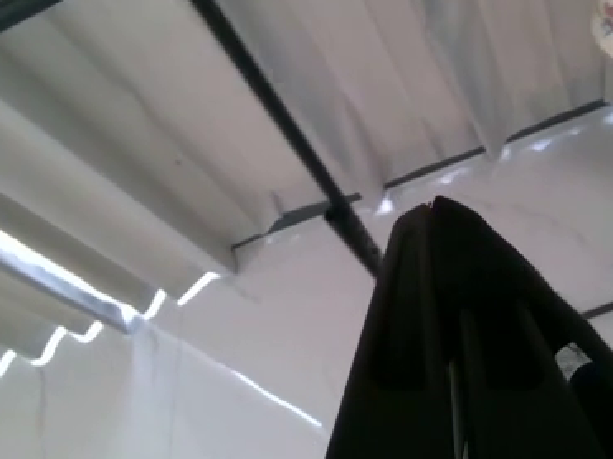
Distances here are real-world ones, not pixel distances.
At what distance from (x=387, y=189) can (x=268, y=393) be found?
70.4 centimetres

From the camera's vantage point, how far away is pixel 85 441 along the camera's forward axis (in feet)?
5.63

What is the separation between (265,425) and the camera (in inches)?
56.88

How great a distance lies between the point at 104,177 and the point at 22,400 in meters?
0.96

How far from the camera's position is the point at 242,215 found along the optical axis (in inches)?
69.12

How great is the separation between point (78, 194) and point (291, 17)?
0.74 m

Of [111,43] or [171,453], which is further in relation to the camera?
[171,453]

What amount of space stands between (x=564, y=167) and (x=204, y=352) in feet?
3.92

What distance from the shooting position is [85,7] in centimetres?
125.1

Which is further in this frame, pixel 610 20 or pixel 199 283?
pixel 199 283

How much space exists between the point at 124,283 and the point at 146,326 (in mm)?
164

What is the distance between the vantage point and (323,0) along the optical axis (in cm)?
128.2

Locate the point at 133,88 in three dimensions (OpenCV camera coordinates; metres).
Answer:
(-0.428, -0.356, 1.428)

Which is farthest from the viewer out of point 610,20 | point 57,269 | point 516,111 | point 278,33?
point 57,269

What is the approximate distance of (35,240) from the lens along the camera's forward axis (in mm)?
1602

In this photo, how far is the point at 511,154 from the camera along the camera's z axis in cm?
152.2

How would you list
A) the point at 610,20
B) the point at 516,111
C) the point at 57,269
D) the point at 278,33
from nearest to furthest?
the point at 610,20
the point at 278,33
the point at 516,111
the point at 57,269

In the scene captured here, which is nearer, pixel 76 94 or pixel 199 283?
pixel 76 94

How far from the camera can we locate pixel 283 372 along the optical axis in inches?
59.27

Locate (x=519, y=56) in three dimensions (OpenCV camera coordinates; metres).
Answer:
(0.583, -0.474, 1.392)

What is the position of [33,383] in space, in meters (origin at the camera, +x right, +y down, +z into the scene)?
(-0.909, 0.526, 1.950)

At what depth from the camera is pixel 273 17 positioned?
1.29 m

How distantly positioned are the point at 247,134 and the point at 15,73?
0.56m
